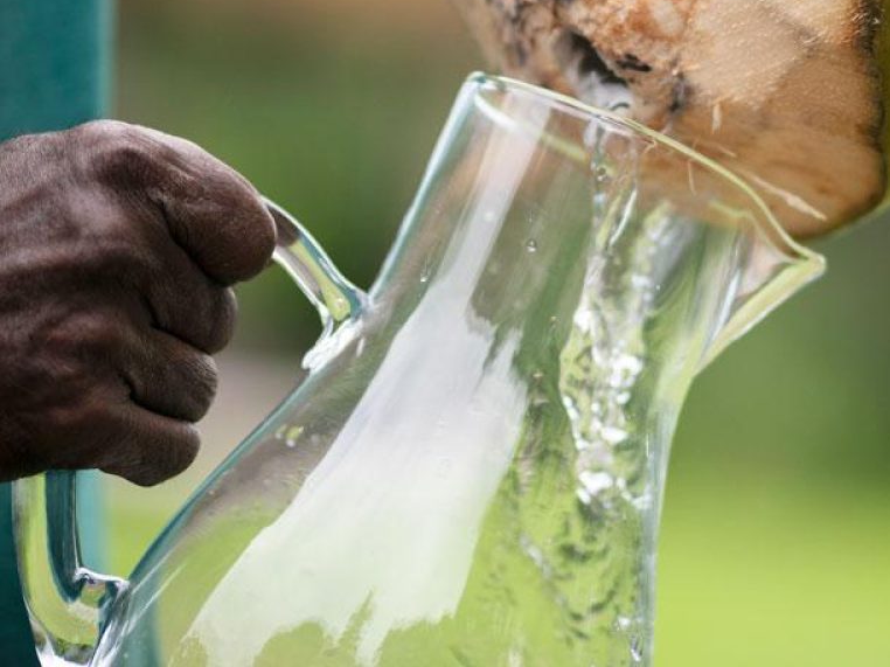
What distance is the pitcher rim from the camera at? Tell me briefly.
The pitcher rim is at a depth of 75.4 cm.
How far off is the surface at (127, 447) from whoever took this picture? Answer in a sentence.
The camera's distance to the surface at (127, 447) comes out to 75.2 cm.
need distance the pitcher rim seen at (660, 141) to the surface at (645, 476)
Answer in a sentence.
The distance from the pitcher rim seen at (660, 141) to the surface at (645, 476) is 9.5 cm.
